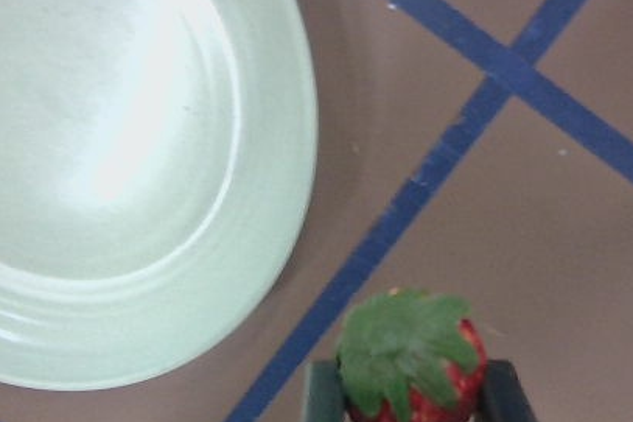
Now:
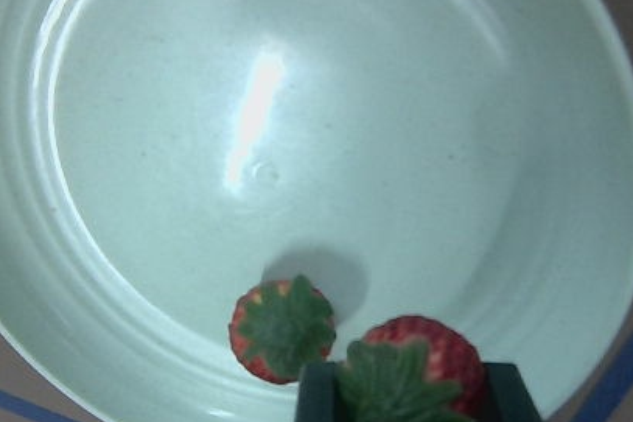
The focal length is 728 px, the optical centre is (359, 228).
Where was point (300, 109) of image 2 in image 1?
[68, 36]
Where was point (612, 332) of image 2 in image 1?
[275, 275]
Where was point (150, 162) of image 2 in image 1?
out of view
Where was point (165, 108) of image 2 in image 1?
out of view
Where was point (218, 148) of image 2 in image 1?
out of view
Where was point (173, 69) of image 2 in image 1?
out of view
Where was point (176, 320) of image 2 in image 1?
out of view
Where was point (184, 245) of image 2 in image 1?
out of view
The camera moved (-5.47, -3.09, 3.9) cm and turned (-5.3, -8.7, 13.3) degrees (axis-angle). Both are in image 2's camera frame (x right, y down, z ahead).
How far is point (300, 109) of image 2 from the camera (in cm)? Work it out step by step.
Same point in image 1: (68, 36)
Lens distortion: small
Without the rotation = (68, 36) rotated by (5.3, 8.7, -13.3) degrees = (141, 33)
Parallax in x = 141 - 300 = -159 px
Pixels from centre = 141 - 359 = -218 px
Depth = (focal length * move right - pixels from centre * move ahead) / parallax = (728 * (-5.47) - (-218) * 3.9) / (-159) = (-3982.16 - (-850.2)) / (-159) = -3131.96 / (-159) = 19.7 cm
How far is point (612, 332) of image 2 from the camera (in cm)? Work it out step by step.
Same point in image 1: (275, 275)
Lens distortion: small
Without the rotation = (275, 275) rotated by (5.3, 8.7, -13.3) degrees = (390, 213)
Parallax in x = 390 - 612 = -222 px
Pixels from centre = 390 - 359 = 31 px
Depth = (focal length * move right - pixels from centre * move ahead) / parallax = (728 * (-5.47) - 31 * 3.9) / (-222) = (-3982.16 - 120.9) / (-222) = -4103.06 / (-222) = 18.5 cm
